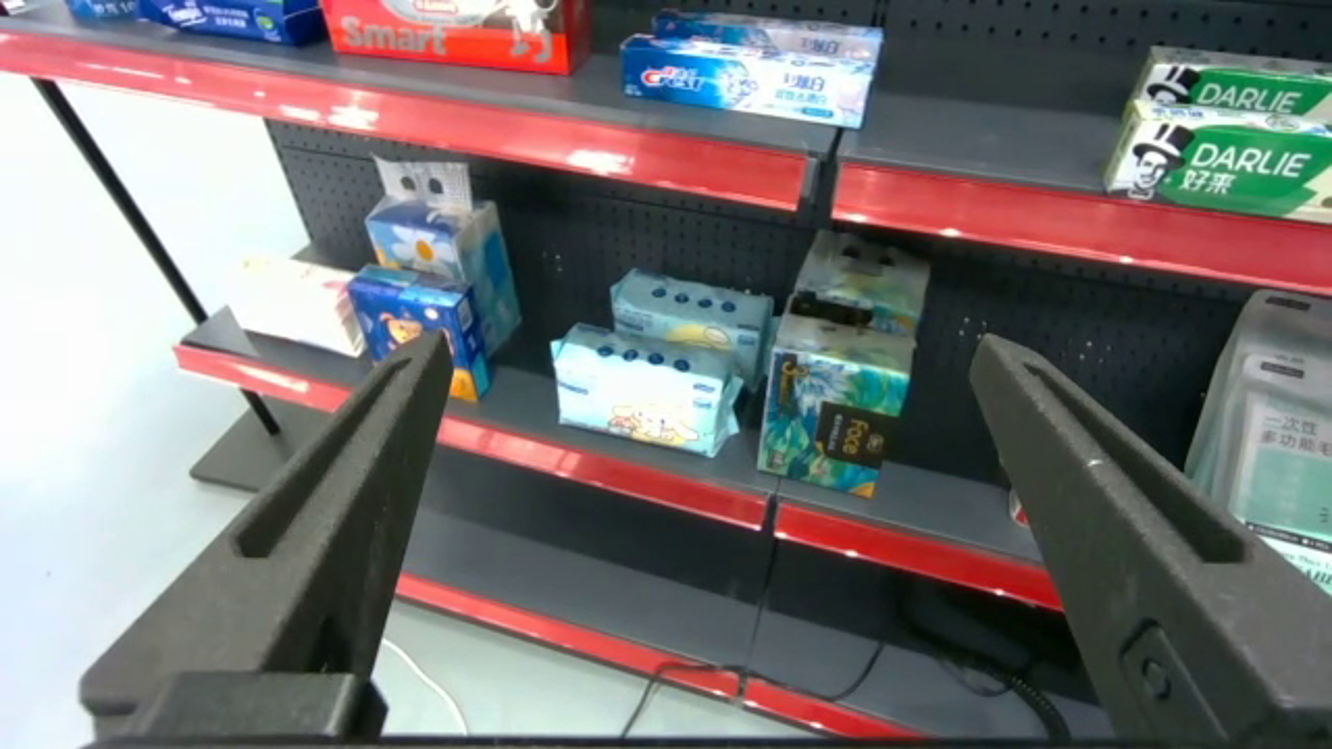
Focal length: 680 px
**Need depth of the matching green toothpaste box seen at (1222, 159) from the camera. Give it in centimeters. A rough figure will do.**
42 cm

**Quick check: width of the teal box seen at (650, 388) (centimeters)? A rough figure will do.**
12 cm

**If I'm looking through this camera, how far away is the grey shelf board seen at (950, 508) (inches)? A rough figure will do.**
30 in

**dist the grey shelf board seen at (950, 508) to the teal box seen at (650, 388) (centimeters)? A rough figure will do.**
36 cm

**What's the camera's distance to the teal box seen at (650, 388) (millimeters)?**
762 mm

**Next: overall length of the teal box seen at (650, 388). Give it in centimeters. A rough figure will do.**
21 cm

